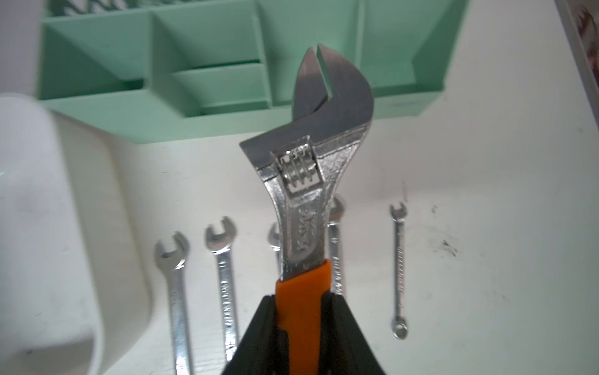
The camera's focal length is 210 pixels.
If I'm looking through this camera, how far away is the spot at (70, 252)?
=> Maybe 21.9cm.
Estimate depth: the spot at (50, 361).
=> Close to 20.1cm.
How much distance separates the camera from the spot at (122, 29)?
=> The spot at (122, 29) sits about 17.5cm away.
Tell me the distance from the viewpoint to the spot at (464, 305).
=> Around 20.7cm.
The spot at (140, 126): less than 37cm from camera?
=> Yep.
The spot at (216, 326) — depth?
=> I'd estimate 20.9cm.
Please report the distance between the lens and the spot at (206, 278).
=> Around 21.5cm.
